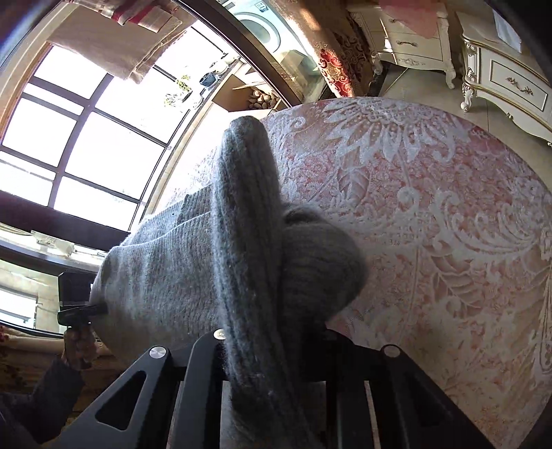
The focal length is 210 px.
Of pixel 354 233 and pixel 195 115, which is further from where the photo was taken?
pixel 195 115

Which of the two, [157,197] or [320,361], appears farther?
[157,197]

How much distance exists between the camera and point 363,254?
0.142 m

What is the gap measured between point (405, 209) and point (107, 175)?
2631mm

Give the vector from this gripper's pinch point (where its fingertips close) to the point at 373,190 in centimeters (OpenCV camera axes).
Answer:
(7.7, -7.3, 1.8)

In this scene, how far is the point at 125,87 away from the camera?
1418mm

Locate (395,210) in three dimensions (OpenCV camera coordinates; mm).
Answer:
(89, -21, 135)

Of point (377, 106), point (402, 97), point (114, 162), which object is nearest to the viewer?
point (377, 106)

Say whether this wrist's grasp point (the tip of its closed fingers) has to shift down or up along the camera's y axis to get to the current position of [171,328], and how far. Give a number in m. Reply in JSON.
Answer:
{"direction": "down", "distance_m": 0.046}

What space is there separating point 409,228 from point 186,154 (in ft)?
7.481

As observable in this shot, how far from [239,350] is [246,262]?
0.124 ft

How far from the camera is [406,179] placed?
0.133 meters

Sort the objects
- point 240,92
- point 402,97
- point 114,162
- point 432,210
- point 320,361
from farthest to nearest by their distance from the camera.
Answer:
point 114,162
point 240,92
point 402,97
point 432,210
point 320,361

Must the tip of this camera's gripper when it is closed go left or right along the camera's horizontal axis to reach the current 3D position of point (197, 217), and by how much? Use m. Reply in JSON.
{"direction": "left", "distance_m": 0.068}

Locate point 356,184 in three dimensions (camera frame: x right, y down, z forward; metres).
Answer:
(0.067, -0.043, 0.156)

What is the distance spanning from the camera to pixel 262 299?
0.086 metres

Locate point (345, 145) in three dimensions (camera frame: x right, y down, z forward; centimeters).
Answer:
(6.5, -8.3, 16.9)

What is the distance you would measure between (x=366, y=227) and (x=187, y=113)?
2694mm

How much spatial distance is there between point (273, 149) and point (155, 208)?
7.707 ft

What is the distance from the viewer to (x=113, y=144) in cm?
166.2

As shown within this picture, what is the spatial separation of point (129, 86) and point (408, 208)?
2.652 metres

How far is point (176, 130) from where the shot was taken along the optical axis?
2121mm

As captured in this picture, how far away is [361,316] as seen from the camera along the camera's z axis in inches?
5.17

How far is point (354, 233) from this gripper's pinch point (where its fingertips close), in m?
0.075

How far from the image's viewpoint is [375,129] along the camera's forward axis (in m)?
0.155

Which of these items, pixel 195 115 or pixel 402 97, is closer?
pixel 402 97

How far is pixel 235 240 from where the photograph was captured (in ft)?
0.300
